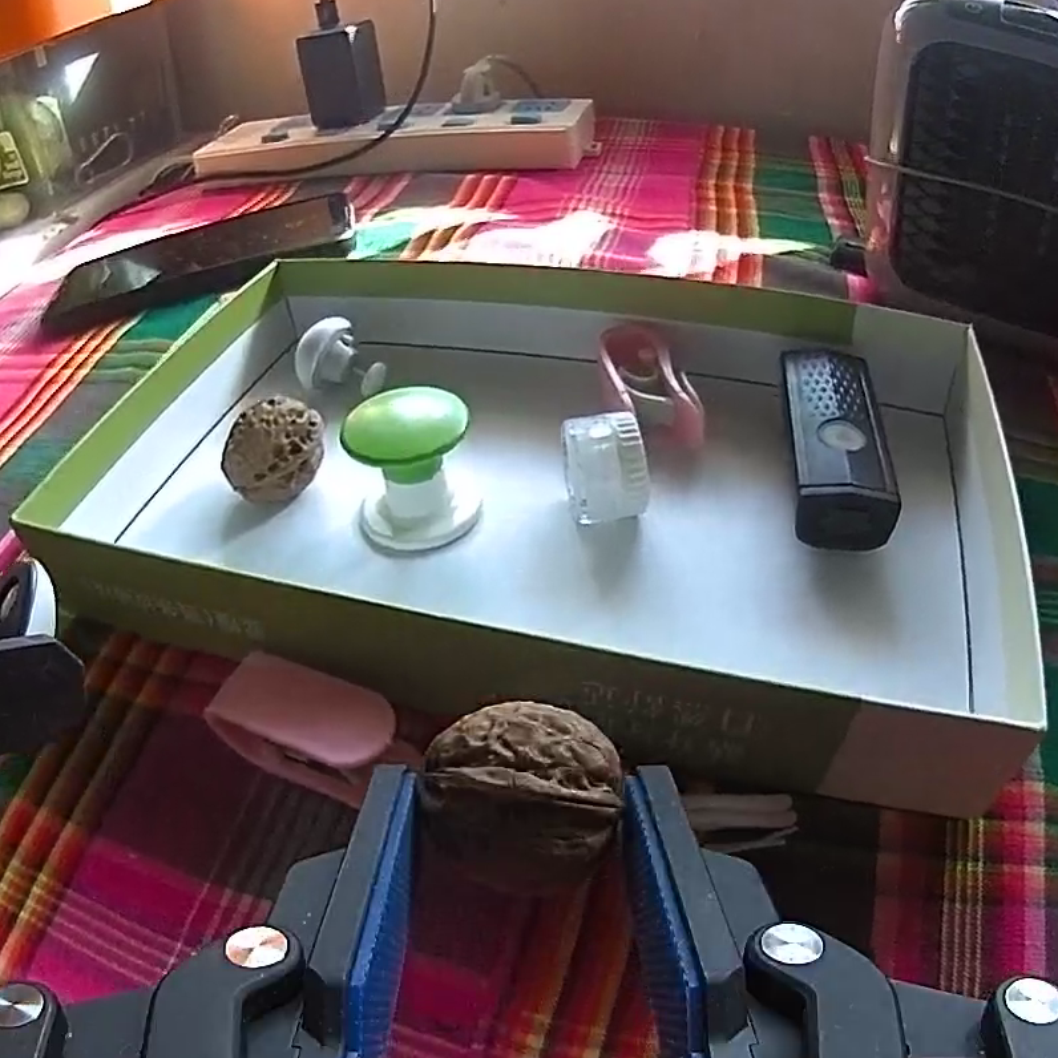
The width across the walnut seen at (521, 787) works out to 0.028 m.
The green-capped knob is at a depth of 0.199 m.
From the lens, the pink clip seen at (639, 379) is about 0.235 m away.
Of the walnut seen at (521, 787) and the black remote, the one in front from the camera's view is the walnut.
